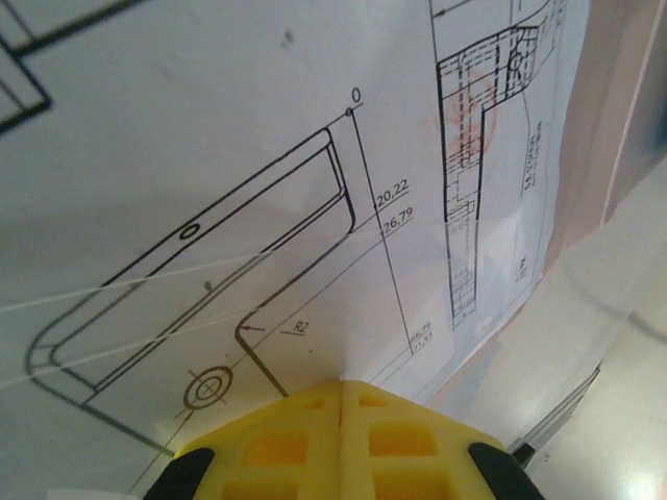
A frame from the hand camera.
**Please report the distance between the lens and the spot at pixel [320, 329]. Use cm. Digits only.**
7.9

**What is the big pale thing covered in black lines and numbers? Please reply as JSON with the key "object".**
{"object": "technical drawing"}

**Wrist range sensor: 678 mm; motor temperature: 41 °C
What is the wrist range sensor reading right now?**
The wrist range sensor reads 678 mm.

**What is the depth value of the spot at pixel [341, 250] (cm)? Digits only.**
7.2

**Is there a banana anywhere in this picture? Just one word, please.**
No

**Checking: how far is the spot at pixel [476, 73] from my camera right now (cm)? Digits only.**
7.2

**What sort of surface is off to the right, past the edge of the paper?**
It's a pale, smooth surface with a bit of a shine to it.

**What's the depth of the line-drawing sheet at [260, 126] in this frame (cm)? Digits only.**
5.3

